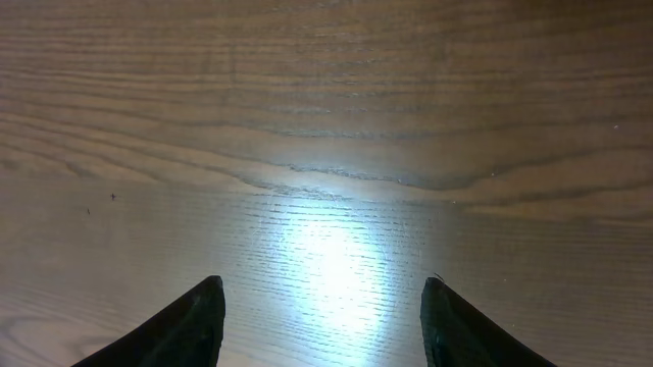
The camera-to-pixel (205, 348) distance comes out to 8.3 centimeters.
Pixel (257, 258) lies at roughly 28.3 centimeters from the camera.
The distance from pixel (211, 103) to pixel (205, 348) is 20.4 centimeters.
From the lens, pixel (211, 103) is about 25.1 centimeters away.
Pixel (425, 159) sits 22.3 centimeters from the camera.
